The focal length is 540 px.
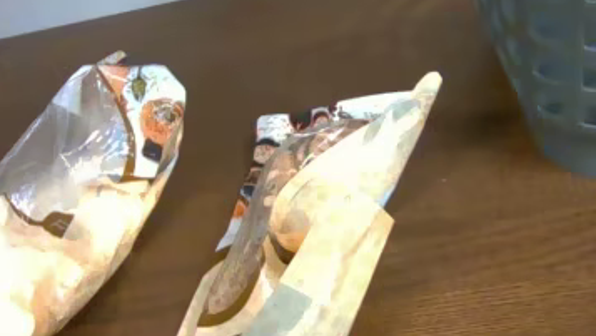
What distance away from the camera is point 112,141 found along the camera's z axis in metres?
0.329

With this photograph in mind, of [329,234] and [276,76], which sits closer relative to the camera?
[329,234]

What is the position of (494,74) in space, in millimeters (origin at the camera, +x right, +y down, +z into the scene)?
(139, -66, 371)

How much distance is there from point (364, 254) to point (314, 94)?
0.720ft

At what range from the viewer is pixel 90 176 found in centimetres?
33.2

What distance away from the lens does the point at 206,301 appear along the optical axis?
0.870ft

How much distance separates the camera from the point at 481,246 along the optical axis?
0.876 ft

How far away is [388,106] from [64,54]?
44.0 cm

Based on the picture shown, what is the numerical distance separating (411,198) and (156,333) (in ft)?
0.511

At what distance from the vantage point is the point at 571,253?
24.7 cm

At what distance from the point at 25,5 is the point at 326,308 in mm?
582

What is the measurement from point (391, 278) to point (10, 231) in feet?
0.658

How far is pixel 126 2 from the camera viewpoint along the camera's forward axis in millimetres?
637

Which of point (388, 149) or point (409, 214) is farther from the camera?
point (409, 214)

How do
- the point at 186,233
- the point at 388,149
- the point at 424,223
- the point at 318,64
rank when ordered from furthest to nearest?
the point at 318,64
the point at 186,233
the point at 424,223
the point at 388,149

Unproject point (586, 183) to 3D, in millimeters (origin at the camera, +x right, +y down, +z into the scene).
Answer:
(157, 8, 275)

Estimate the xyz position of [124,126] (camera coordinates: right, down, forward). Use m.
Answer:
(-0.096, -0.023, 0.327)

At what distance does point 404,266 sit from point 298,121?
12.7cm

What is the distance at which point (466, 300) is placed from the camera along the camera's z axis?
0.247 meters

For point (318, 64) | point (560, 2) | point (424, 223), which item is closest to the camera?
point (560, 2)

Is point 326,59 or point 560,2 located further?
point 326,59

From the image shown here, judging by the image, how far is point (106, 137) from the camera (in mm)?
330

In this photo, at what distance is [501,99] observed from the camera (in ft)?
1.145
